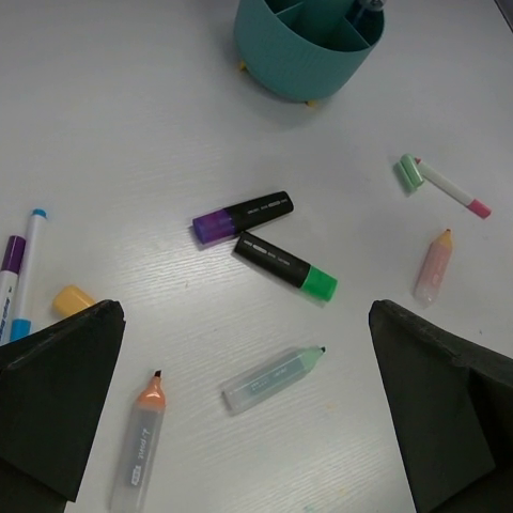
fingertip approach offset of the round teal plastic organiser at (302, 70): 332 mm
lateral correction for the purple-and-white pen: Left
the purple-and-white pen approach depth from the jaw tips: 86 mm
